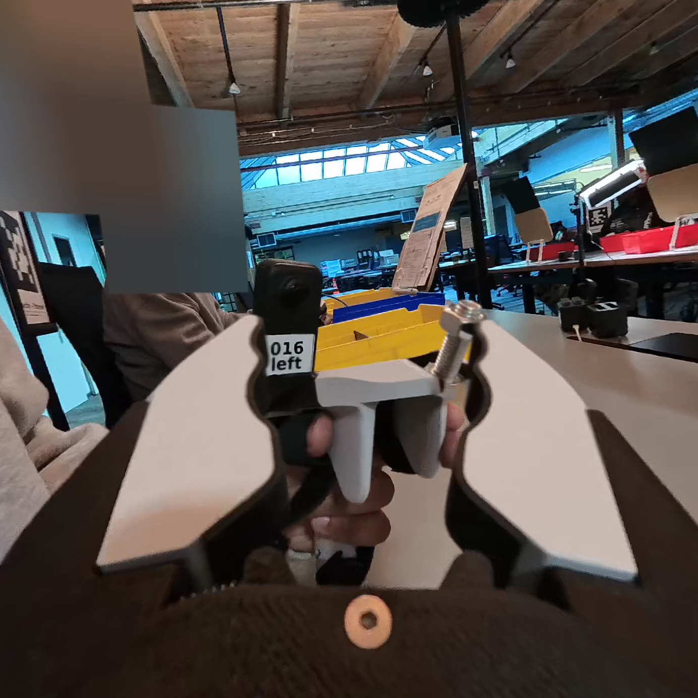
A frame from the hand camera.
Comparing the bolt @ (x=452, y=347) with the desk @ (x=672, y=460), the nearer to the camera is the bolt.
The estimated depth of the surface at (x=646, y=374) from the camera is 49.5 cm.
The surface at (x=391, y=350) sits 55.4 cm from the camera.
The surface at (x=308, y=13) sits 386.2 cm from the camera.
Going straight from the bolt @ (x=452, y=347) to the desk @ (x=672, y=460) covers 29.3 cm.
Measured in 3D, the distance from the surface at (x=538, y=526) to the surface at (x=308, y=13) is 500.9 cm.
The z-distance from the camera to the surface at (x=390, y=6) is 394.7 cm.
